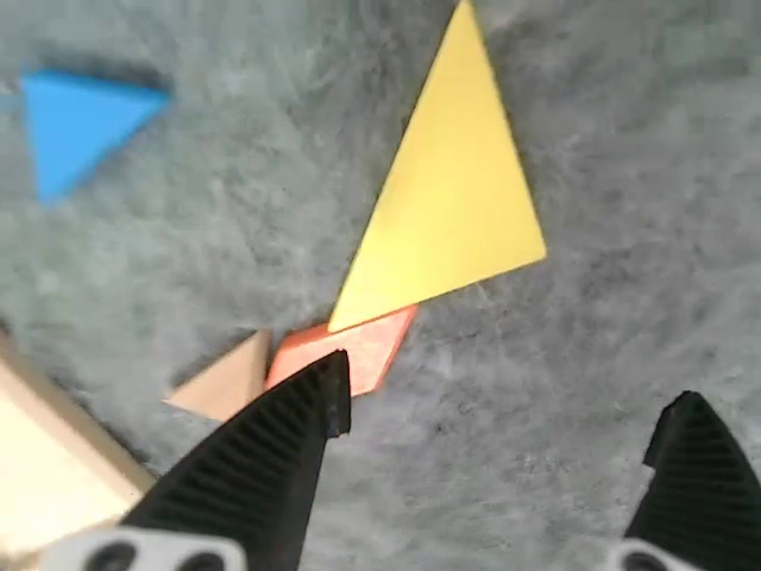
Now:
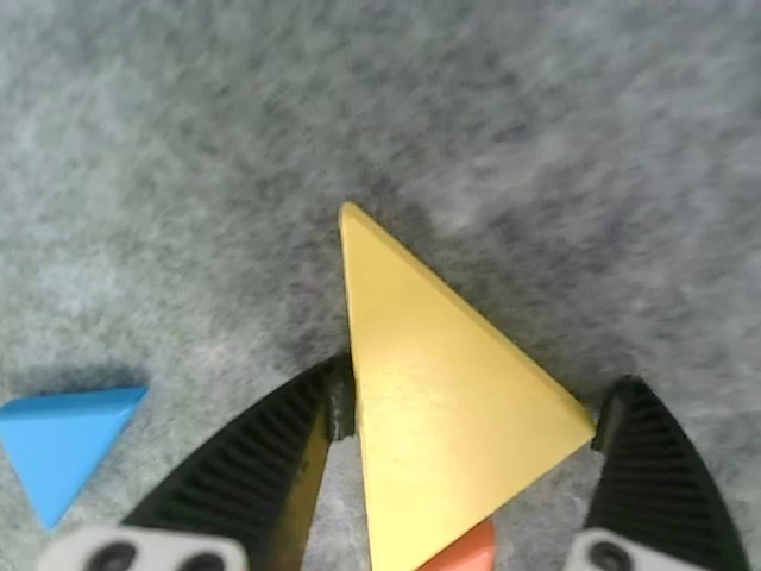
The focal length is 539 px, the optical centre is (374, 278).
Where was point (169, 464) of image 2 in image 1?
[166, 175]
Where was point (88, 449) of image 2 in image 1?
[110, 129]
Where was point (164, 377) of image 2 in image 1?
[190, 91]
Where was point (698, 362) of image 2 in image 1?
[595, 192]
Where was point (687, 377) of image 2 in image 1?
[584, 202]
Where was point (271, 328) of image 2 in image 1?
[296, 73]
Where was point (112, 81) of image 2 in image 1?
out of view
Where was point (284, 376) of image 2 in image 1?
[292, 120]
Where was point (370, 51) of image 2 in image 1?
out of view
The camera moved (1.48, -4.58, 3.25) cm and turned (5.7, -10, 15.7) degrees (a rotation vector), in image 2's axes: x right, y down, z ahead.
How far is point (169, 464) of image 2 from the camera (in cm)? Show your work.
Same point in image 1: (166, 175)
Lens distortion: small
Without the rotation = (166, 175) rotated by (-5.7, 10, -15.7) degrees = (257, 277)
Parallax in y = 277 − 464 = -187 px
Pixels from centre = 277 − 278 = -1 px
Depth = (focal length × move down − pixels from centre × move ahead) / parallax = (539 × (-4.58) − (-1) × 3.25) / (-187) = (-2468.62 − (-3.25)) / (-187) = -2465.37 / (-187) = 13.2 cm
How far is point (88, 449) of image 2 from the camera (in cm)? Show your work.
Same point in image 1: (110, 129)
Lens distortion: small
Without the rotation = (110, 129) rotated by (-5.7, 10, -15.7) degrees = (200, 251)
Parallax in y = 251 − 449 = -198 px
Pixels from centre = 251 − 278 = -27 px
Depth = (focal length × move down − pixels from centre × move ahead) / parallax = (539 × (-4.58) − (-27) × 3.25) / (-198) = (-2468.62 − (-87.75)) / (-198) = -2380.87 / (-198) = 12.0 cm
